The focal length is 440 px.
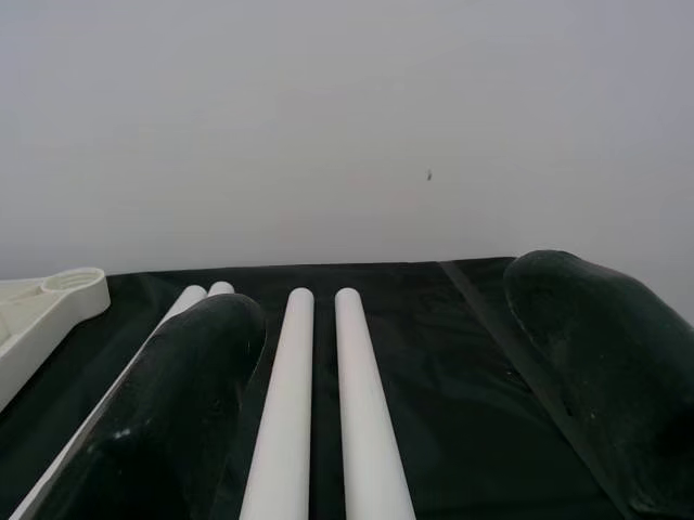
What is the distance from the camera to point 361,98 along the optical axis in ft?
1.506

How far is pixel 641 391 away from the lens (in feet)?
0.210

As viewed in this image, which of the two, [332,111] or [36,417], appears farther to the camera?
[332,111]

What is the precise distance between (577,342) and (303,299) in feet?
1.164

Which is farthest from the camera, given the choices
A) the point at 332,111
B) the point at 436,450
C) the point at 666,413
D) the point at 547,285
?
the point at 332,111

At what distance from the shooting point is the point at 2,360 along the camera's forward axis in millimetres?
325

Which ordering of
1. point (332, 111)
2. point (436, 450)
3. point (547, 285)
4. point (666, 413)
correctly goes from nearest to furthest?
point (666, 413), point (547, 285), point (436, 450), point (332, 111)

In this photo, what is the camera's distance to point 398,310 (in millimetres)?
466

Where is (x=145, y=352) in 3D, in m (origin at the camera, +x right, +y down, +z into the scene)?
(-0.032, 0.016, 0.070)

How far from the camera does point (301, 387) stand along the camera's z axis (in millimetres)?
309

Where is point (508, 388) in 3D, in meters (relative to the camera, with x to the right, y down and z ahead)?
(0.134, 0.113, 0.369)

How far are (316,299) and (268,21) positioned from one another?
284mm

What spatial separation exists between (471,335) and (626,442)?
1.230 ft

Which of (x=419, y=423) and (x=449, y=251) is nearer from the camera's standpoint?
(x=419, y=423)

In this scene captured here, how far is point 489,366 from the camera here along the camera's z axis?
1.281 feet

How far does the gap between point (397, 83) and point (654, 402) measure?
442 millimetres

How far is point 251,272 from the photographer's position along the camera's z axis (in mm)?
506

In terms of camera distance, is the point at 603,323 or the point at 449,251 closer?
the point at 603,323

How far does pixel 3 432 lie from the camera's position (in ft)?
0.980

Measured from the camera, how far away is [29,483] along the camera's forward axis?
0.852 feet

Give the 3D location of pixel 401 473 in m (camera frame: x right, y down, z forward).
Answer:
(0.029, 0.119, 0.236)

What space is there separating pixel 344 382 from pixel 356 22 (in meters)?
0.343

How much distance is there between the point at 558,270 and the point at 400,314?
1.244 ft
